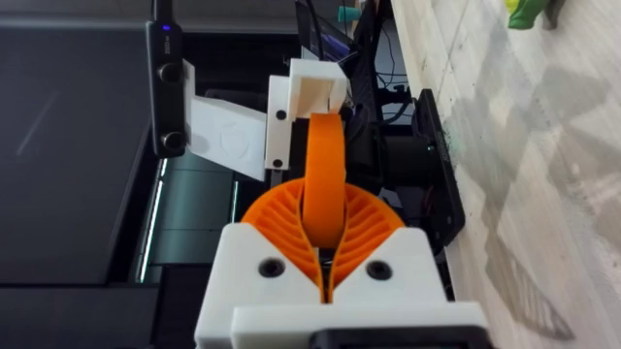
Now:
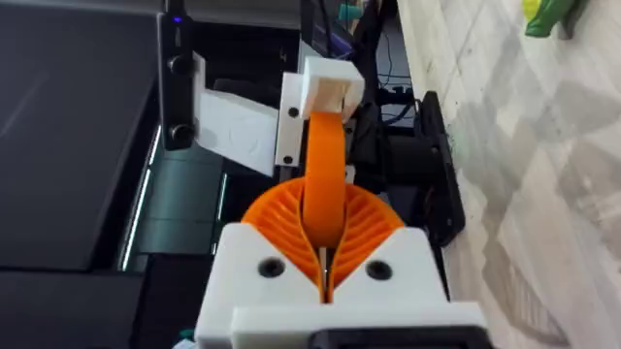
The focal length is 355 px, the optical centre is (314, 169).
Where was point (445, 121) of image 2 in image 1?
[441, 118]
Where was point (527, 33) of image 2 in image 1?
[510, 26]
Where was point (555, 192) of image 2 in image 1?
[546, 181]
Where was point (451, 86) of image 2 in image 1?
[445, 83]
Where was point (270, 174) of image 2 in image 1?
[261, 178]
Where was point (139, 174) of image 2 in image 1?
[151, 186]
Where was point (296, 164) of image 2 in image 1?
[286, 167]
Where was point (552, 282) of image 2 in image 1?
[551, 276]
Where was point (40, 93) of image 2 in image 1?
[51, 112]
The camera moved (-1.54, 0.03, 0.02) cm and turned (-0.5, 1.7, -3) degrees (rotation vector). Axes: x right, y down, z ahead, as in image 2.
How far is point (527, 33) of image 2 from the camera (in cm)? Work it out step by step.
Match in image 1: (510, 26)
Lens distortion: small
Corrected for the turn = (510, 26) rotated by (0.5, -1.7, 3) degrees = (504, 35)
Disparity in x = 504 − 527 = -23 px
Pixels from centre = 504 − 314 = 190 px
Depth = (focal length × move right − pixels from centre × move ahead) / disparity = (355 × (-1.54) − 190 × 0.02) / (-23) = (-546.7 − 3.8) / (-23) = -550.5 / (-23) = 23.9 cm
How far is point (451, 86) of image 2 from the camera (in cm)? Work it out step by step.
Match in image 1: (445, 83)
Lens distortion: small
Corrected for the turn = (445, 83) rotated by (0.5, -1.7, 3) degrees = (438, 87)
Disparity in x = 438 − 451 = -13 px
Pixels from centre = 438 − 314 = 124 px
Depth = (focal length × move right − pixels from centre × move ahead) / disparity = (355 × (-1.54) − 124 × 0.02) / (-13) = (-546.7 − 2.48) / (-13) = -549.18 / (-13) = 42.2 cm
